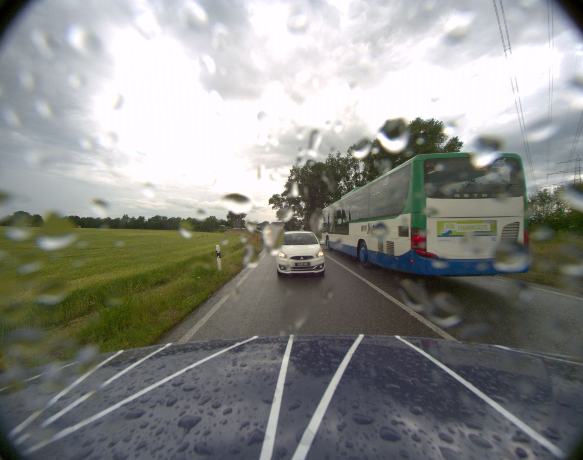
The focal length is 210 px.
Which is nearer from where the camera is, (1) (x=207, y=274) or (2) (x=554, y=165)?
(2) (x=554, y=165)

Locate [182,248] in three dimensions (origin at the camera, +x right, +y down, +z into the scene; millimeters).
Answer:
(-12684, 2178, 23966)

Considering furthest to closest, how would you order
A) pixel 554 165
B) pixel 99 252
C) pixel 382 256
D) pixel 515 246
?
pixel 99 252
pixel 382 256
pixel 554 165
pixel 515 246

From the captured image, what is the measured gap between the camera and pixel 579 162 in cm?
360

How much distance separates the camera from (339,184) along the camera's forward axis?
7887 centimetres

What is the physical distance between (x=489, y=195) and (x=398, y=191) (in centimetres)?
505

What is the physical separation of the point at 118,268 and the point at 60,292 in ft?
16.0

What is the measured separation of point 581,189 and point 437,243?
6.81 feet

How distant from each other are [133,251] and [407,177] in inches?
949

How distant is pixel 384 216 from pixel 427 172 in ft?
6.12

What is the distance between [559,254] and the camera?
10.1 ft

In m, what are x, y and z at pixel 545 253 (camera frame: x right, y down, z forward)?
(3.86, 0.37, 3.09)

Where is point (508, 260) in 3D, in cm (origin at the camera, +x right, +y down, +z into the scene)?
(325, 46, 305)

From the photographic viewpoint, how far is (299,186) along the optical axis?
75503 millimetres

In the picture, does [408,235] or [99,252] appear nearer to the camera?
[408,235]

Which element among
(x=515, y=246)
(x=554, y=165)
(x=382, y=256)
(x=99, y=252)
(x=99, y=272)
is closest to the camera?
(x=515, y=246)

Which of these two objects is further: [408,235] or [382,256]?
[382,256]

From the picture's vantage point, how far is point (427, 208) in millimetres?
3942

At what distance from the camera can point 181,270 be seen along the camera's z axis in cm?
1162

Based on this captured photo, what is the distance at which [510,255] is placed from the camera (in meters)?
3.08

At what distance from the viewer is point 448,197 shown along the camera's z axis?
11.4 ft

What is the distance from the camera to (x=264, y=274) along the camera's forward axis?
766cm

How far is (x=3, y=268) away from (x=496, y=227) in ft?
68.3
